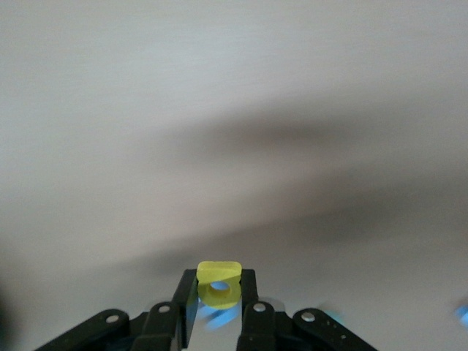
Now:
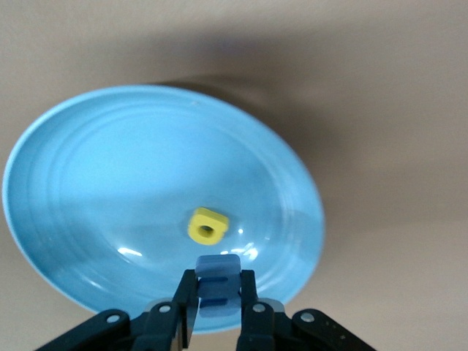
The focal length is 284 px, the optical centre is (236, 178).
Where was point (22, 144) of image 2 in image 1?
out of view
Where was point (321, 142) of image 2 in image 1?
out of view
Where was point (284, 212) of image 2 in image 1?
out of view
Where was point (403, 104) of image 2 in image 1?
[30, 210]
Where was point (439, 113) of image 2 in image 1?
[61, 214]
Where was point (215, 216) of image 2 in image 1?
out of view
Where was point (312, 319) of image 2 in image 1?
on the gripper
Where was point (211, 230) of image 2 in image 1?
out of view
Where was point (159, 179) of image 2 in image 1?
out of view
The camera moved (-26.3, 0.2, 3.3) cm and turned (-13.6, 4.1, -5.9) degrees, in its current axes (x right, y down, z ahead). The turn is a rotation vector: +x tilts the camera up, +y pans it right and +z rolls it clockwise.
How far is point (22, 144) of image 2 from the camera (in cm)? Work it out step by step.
Same point in image 1: out of view, so can't triangulate
Estimated depth ≈ 14.7 cm
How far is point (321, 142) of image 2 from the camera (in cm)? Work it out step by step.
Same point in image 1: out of view, so can't triangulate
Estimated depth ≈ 17.4 cm
